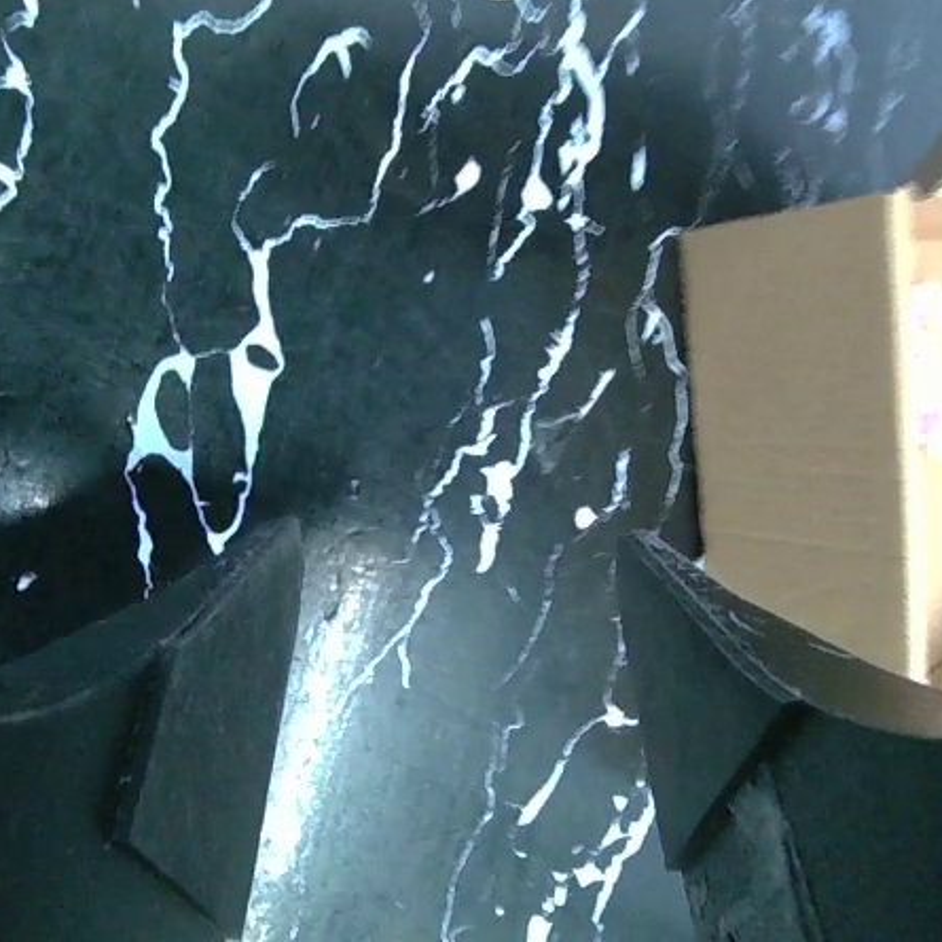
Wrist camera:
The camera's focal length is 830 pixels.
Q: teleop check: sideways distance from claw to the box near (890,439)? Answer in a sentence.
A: The arm's lateral step to align the jaws with the box is 10.1 cm to the right.
